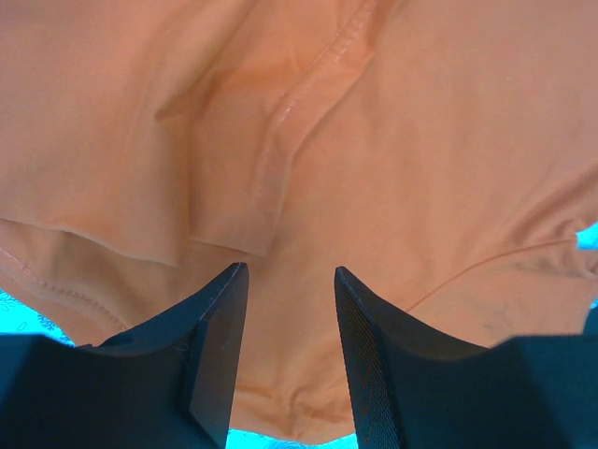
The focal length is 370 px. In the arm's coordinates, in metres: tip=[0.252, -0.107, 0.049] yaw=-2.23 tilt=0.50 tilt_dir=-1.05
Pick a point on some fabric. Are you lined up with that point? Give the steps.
Fabric: at (405, 142)
Where the gripper would land: (274, 236)
Gap right in the picture: about 0.063 m
Gap up in the picture: about 0.044 m
Picture right, in the arm's axes = (cos(yaw), sin(yaw)) = (cos(-2.23), sin(-2.23)) = (-0.612, -0.790)
Picture up, in the arm's axes = (-sin(yaw), cos(yaw)) = (0.790, -0.612)
Move = gap right * picture right + gap up * picture up = 0.063 * (-0.612, -0.790) + 0.044 * (0.790, -0.612) = (-0.004, -0.077) m
Target = tip + move = (0.252, -0.107) + (-0.004, -0.077) = (0.248, -0.184) m
Distance to move = sqrt((-0.004)^2 + (-0.077)^2) = 0.077 m
Lined up (within 0.02 m)? 0.077 >= 0.02, so no
